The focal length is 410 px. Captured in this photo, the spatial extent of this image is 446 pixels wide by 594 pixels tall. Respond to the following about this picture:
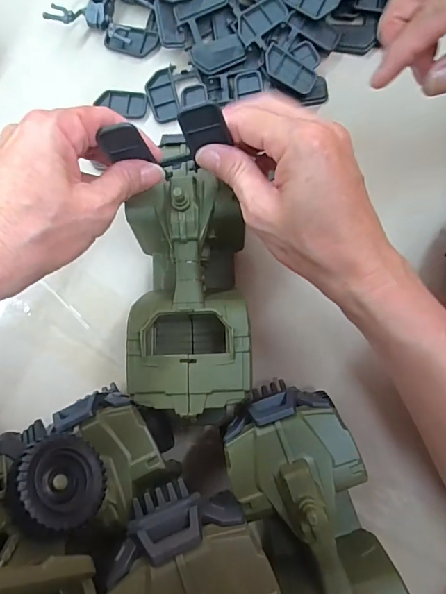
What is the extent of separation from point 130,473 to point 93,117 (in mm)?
203

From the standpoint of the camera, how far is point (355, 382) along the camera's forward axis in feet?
1.01

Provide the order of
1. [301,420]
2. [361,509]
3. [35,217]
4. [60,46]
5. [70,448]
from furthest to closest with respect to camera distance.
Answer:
[60,46] > [361,509] > [301,420] > [70,448] > [35,217]

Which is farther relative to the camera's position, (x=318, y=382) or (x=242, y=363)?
(x=318, y=382)

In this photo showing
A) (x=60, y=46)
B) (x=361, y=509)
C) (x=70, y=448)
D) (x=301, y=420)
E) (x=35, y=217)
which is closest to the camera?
(x=35, y=217)

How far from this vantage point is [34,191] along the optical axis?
0.597ft

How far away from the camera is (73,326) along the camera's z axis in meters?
0.33

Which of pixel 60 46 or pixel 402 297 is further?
pixel 60 46

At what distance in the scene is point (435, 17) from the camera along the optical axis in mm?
196

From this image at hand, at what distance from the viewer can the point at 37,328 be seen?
33.1 centimetres

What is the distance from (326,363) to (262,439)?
0.302 ft

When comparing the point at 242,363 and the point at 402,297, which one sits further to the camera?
the point at 242,363

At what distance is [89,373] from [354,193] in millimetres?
239

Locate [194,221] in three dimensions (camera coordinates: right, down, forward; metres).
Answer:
(-0.017, -0.047, 0.254)

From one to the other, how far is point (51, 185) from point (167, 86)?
0.674 feet

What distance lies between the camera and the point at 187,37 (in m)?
0.34

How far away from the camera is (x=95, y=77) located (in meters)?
0.35

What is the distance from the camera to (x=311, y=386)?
31.4 centimetres

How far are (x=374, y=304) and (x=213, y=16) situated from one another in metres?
0.28

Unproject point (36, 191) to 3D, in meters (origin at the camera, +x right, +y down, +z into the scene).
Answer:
(-0.083, -0.047, 0.183)

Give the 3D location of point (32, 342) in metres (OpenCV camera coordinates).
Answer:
(-0.155, 0.037, 0.332)

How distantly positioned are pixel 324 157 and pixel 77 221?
122mm

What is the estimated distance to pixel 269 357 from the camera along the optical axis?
321 millimetres
